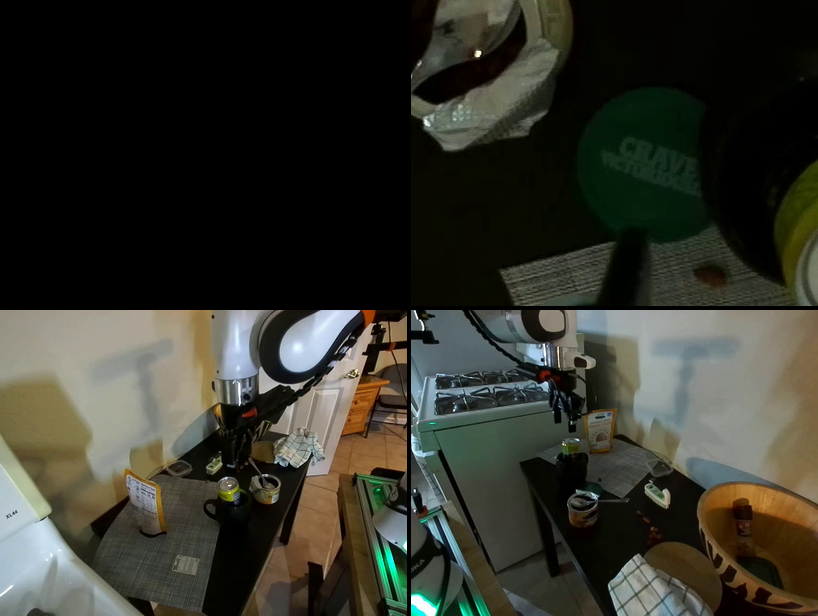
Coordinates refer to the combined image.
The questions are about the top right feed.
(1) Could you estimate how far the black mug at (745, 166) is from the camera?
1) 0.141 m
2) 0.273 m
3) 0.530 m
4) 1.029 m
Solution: 2
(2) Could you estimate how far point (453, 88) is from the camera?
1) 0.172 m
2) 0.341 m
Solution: 2
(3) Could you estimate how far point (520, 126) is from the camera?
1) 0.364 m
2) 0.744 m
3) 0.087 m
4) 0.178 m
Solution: 1
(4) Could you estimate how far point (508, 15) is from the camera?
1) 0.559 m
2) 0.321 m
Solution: 2
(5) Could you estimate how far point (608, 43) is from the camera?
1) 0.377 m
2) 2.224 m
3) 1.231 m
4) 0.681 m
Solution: 1
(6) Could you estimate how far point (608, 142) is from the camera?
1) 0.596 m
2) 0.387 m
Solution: 2
